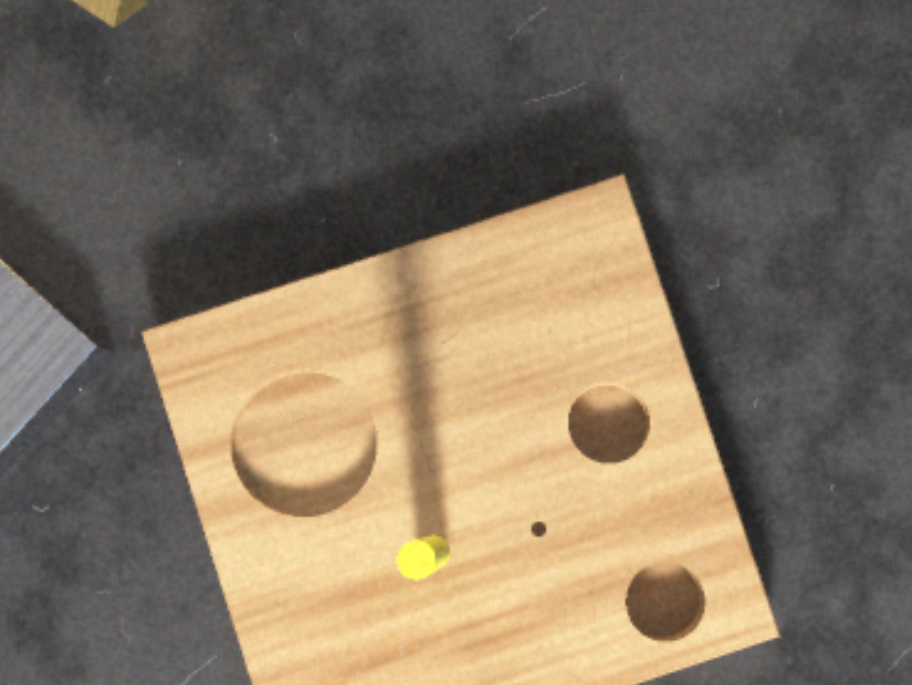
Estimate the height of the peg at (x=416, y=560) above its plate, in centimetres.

6 cm

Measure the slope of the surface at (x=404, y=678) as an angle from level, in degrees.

0°

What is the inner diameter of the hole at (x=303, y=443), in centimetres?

4 cm

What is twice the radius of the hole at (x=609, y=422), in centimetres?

2 cm

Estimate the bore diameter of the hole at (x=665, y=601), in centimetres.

2 cm

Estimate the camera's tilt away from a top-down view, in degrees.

7°

